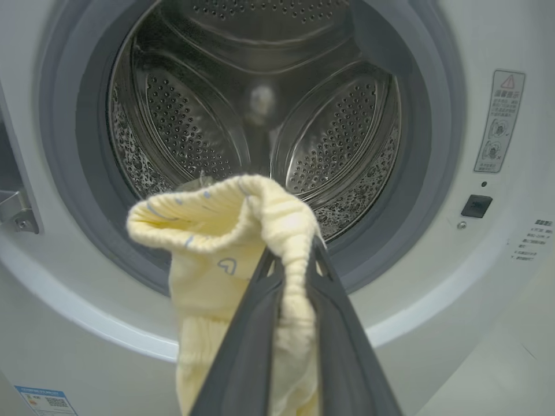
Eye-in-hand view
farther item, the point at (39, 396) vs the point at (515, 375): point at (515, 375)
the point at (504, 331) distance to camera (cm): 75
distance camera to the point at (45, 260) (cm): 28
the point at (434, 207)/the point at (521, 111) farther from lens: point at (434, 207)
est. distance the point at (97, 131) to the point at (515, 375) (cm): 95
